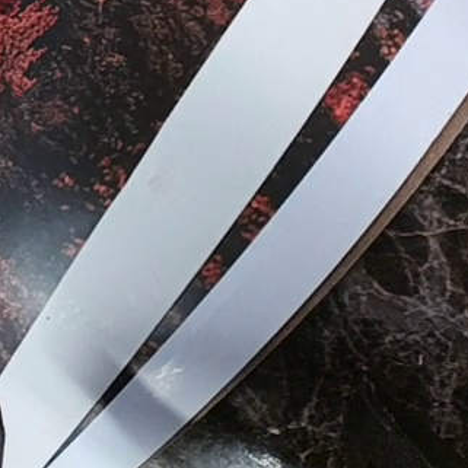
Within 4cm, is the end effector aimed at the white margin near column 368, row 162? Nope
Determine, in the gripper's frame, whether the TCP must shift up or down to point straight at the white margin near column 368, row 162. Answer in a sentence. For pointing at the white margin near column 368, row 162, the required vertical shift in the gripper's own frame is up.
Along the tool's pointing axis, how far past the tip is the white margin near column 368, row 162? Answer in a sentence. The axial distance from the jaws to the white margin near column 368, row 162 is 2.2cm.
